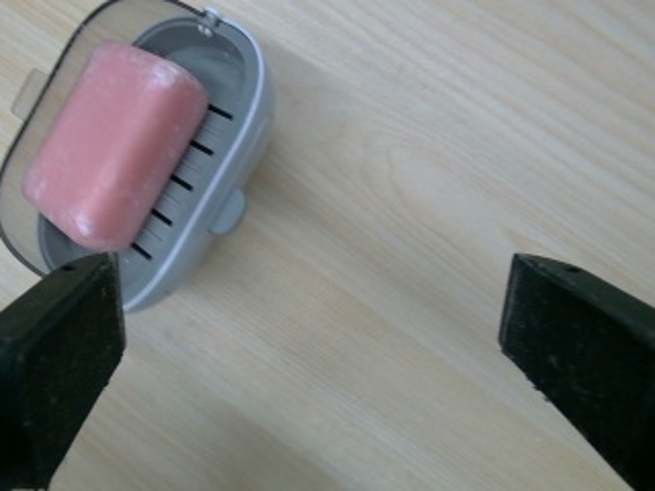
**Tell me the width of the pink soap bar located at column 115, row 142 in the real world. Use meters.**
0.050 meters

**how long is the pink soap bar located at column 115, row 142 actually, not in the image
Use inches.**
3.0 inches

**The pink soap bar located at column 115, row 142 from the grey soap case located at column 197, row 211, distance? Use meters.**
0.041 meters

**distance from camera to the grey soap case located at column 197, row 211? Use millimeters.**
183 millimeters

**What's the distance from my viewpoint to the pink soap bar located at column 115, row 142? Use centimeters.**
17.2 centimeters

